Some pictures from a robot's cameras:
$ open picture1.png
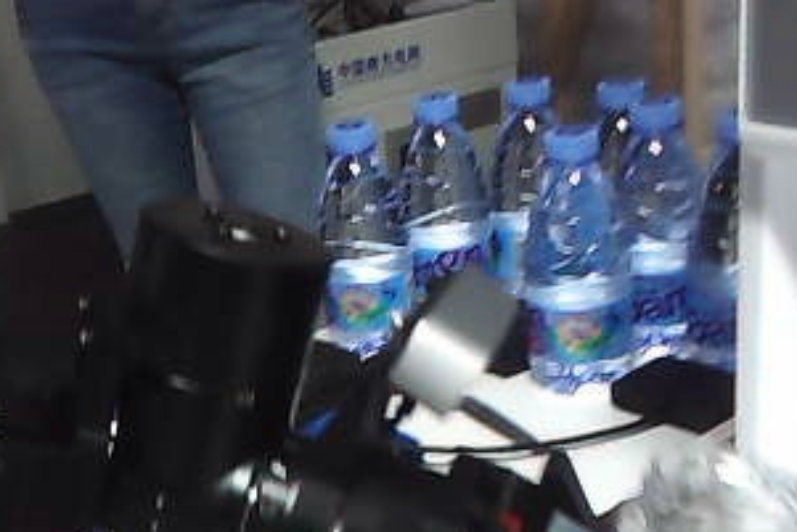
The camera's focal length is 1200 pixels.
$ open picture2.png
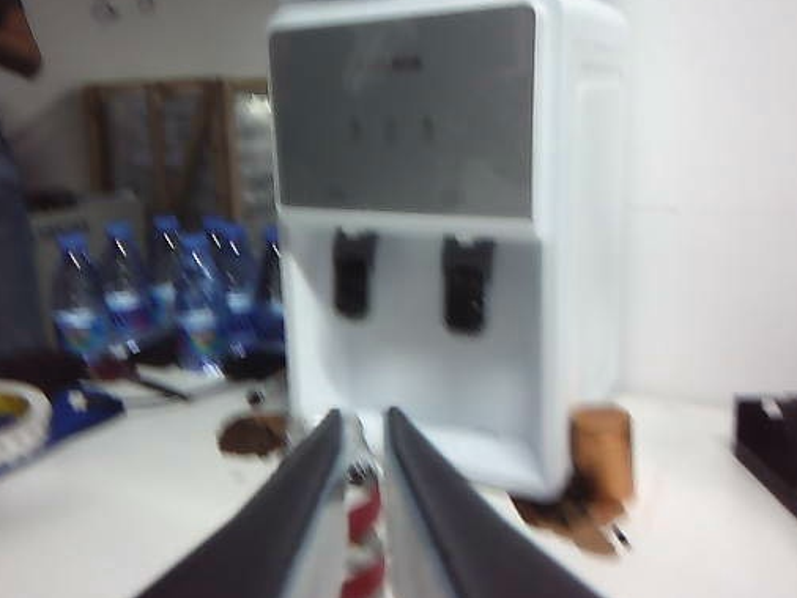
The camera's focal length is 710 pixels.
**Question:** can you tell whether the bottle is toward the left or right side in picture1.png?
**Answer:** right

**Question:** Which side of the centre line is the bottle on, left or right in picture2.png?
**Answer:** left

